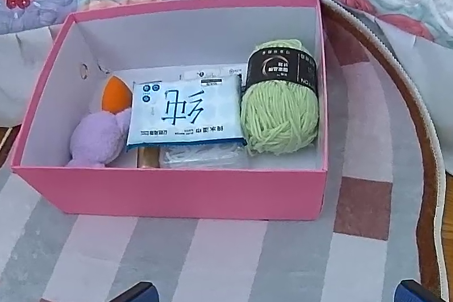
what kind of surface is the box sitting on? a grey, white and brown checked cloth
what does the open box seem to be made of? cardboard
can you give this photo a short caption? pink box holding yarn, wipes and a plush toy
